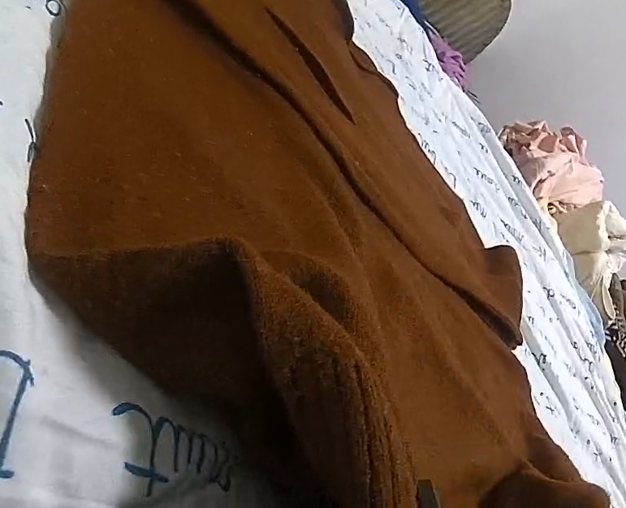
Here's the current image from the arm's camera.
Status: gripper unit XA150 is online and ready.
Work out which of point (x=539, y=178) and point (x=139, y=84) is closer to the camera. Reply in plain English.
Of point (x=539, y=178) and point (x=139, y=84), the shallower in depth is point (x=139, y=84).
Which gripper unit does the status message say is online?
Unit XA150
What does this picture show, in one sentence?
It shows a knitted piece of clothing lying on a sheet covered in printed handwriting, with more fabric piled in the background.
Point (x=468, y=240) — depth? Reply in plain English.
Point (x=468, y=240) sits 20.6 in from the camera.
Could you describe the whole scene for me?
A brown knitted garment is spread out, with some folds, on a white sheet printed with dark cursive-style writing. Beyond it, pink and cream fabrics are heaped near a plain pale wall. Something purple and a ribbed olive-coloured object can be seen near the top.
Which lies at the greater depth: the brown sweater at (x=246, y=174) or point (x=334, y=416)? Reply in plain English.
Out of the brown sweater at (x=246, y=174) and point (x=334, y=416), the one further from the camera is the brown sweater at (x=246, y=174).
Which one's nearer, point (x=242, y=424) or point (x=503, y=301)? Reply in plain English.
Of point (x=503, y=301) and point (x=242, y=424), the one nearer the lens is point (x=242, y=424).
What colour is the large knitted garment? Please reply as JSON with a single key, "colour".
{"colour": "brown"}
